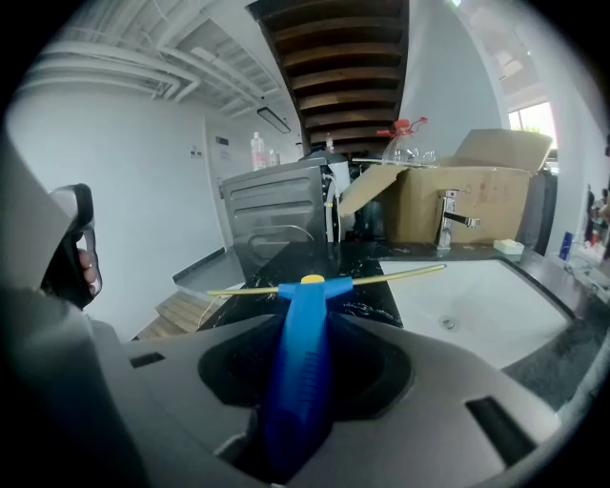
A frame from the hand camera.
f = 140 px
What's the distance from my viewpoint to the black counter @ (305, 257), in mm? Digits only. 387
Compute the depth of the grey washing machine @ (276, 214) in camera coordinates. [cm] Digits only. 63.0
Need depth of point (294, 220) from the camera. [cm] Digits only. 61.8
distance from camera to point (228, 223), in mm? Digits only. 2201
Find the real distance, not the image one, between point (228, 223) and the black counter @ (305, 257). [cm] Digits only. 225.5
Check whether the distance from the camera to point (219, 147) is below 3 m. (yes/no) yes
